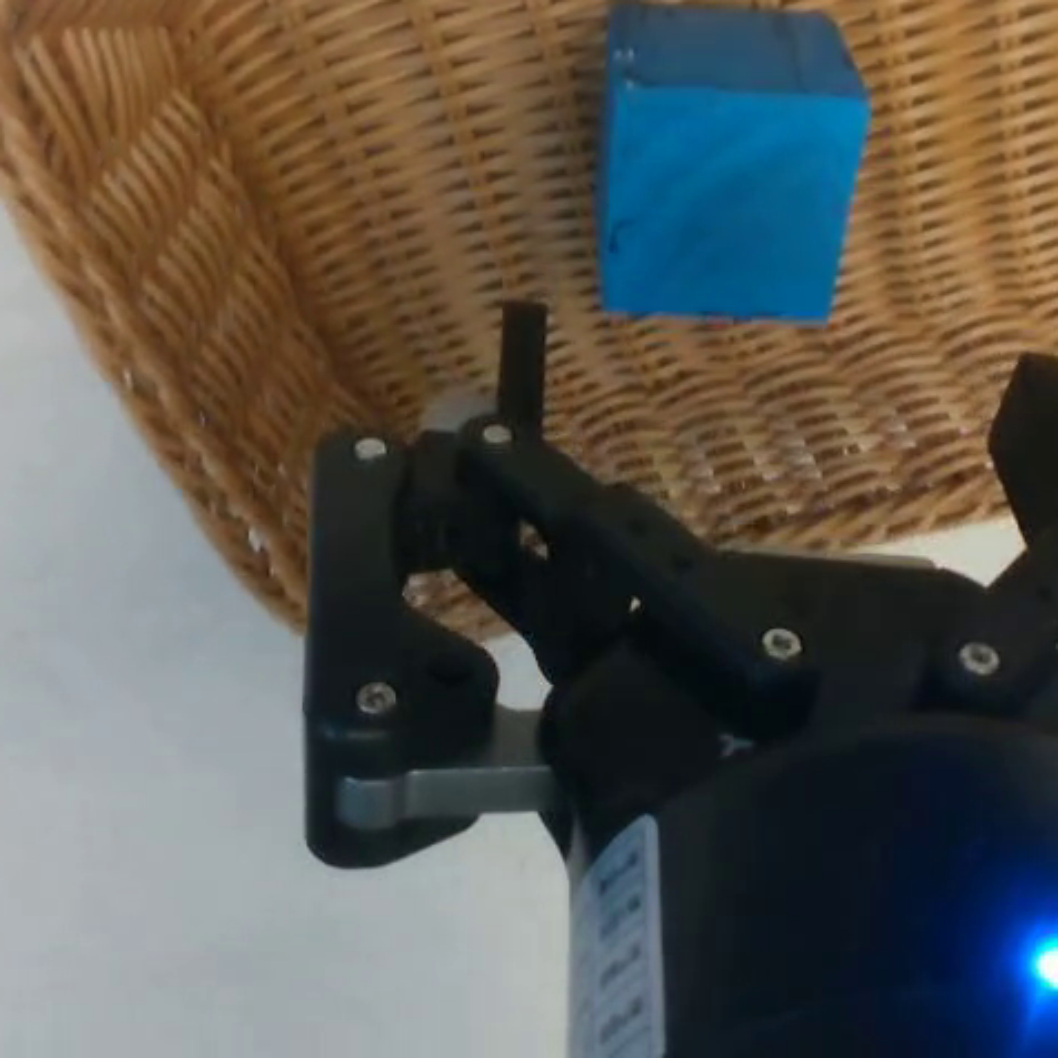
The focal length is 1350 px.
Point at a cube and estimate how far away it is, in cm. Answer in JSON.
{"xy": [734, 107], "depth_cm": 26.3}
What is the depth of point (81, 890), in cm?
52.2
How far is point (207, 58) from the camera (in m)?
0.304
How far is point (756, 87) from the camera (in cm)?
26.4
